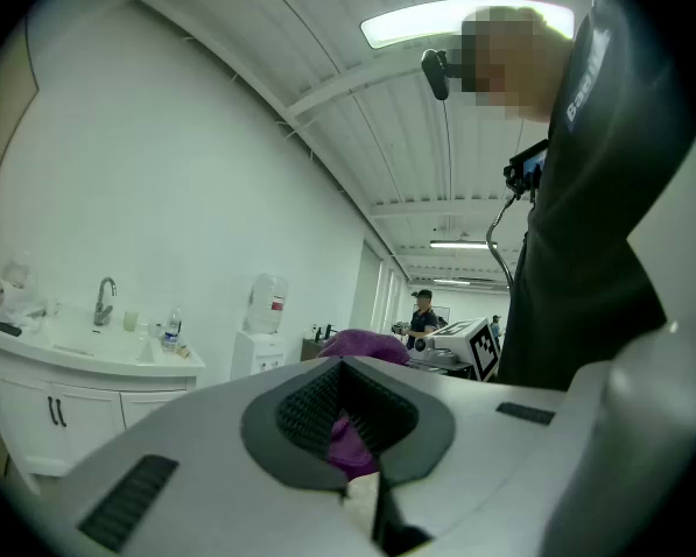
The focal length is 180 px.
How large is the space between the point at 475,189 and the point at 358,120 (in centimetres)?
176.4

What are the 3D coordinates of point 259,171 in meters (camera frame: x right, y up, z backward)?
(-0.759, 0.922, -1.263)

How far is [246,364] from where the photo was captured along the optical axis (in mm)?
1085

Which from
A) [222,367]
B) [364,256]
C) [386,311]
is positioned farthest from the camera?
[386,311]

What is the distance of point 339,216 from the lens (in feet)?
7.896

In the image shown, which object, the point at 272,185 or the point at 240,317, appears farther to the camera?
the point at 272,185

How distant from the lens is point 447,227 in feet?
10.010

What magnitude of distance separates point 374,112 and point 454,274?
456.4 centimetres

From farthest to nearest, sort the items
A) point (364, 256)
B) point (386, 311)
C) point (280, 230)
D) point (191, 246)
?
point (386, 311) → point (364, 256) → point (280, 230) → point (191, 246)

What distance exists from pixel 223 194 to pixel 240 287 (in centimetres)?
72.8

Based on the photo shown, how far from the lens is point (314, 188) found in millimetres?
1889

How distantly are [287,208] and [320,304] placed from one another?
1.189m

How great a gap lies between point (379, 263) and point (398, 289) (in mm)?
1031

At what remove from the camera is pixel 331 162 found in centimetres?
183.2

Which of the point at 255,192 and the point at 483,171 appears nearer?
the point at 255,192

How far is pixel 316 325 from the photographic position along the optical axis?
2109mm

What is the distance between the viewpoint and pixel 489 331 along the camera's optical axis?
0.186 m

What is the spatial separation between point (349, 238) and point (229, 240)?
182.5 cm

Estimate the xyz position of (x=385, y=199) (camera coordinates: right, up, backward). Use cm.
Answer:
(61.4, 127.7, -267.8)

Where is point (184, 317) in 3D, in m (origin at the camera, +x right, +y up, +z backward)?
(-1.067, -0.268, -0.882)

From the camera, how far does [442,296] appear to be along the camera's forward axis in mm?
5118

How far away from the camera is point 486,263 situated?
3.921 m

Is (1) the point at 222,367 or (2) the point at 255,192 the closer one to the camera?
(1) the point at 222,367
